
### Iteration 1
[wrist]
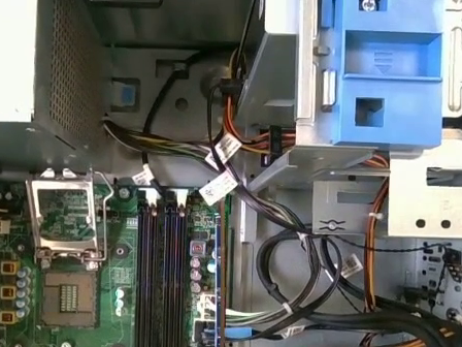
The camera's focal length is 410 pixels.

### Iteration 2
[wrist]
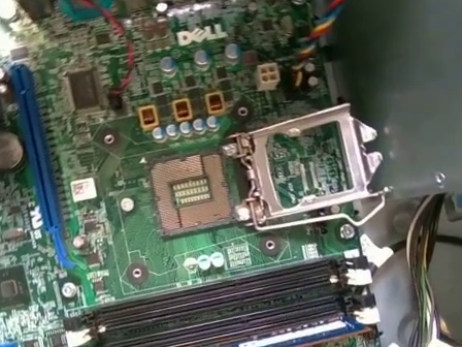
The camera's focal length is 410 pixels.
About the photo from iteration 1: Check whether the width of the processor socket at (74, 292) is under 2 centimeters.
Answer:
No.
